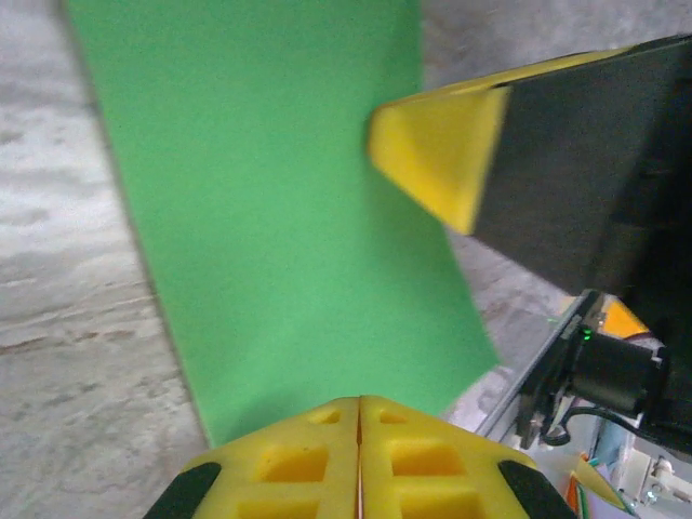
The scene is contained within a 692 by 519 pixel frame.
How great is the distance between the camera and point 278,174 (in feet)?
0.338

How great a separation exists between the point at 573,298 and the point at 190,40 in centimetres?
39.1

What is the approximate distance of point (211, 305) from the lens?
0.321ft

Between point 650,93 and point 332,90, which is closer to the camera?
point 650,93

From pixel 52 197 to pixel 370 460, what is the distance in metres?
0.066

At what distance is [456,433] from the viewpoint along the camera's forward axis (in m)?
0.072

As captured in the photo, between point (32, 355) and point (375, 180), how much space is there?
95 millimetres

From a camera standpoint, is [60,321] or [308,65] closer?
[60,321]

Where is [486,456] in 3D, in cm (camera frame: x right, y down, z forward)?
(2.0, 3.0, 6.4)

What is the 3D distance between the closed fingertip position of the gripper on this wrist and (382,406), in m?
0.013

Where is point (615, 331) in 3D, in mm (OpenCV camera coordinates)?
(317, 85, 503)

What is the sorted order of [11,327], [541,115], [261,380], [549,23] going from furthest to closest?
[549,23]
[261,380]
[541,115]
[11,327]

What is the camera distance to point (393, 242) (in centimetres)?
14.6

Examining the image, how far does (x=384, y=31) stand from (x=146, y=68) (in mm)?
70

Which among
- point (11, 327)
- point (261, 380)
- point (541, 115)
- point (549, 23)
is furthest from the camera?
point (549, 23)

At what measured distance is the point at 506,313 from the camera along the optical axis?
253 millimetres

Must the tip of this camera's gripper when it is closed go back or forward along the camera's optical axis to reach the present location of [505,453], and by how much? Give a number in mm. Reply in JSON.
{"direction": "back", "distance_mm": 28}

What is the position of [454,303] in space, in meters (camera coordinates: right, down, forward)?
(0.047, 0.020, 0.195)

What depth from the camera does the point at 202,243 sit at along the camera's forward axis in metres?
0.092

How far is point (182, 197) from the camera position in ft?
0.283

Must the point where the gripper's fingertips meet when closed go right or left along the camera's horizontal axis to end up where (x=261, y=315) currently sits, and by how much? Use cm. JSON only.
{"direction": "left", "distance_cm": 2.5}

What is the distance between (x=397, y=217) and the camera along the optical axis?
145 millimetres

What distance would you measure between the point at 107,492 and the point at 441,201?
100 mm

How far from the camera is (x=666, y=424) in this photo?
0.313 m

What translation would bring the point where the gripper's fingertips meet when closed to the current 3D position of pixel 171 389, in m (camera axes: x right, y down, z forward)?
(-0.042, -0.006, 0.002)

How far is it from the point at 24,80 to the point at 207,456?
0.209 ft
